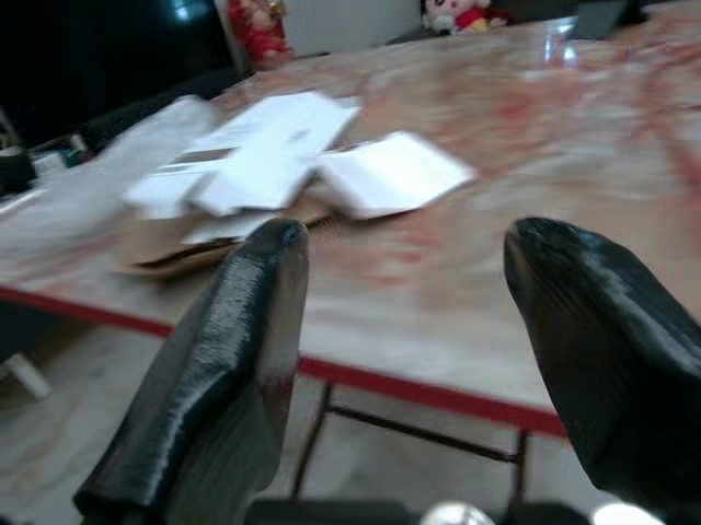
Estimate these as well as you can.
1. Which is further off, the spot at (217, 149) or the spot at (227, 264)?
The spot at (217, 149)
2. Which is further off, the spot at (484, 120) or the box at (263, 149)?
The spot at (484, 120)
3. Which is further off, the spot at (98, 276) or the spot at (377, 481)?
The spot at (377, 481)
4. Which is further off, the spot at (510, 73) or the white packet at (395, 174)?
The spot at (510, 73)
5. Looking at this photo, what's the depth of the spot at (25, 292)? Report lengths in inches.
Around 13.7 inches
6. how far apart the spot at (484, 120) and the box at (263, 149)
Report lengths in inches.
Around 8.7 inches
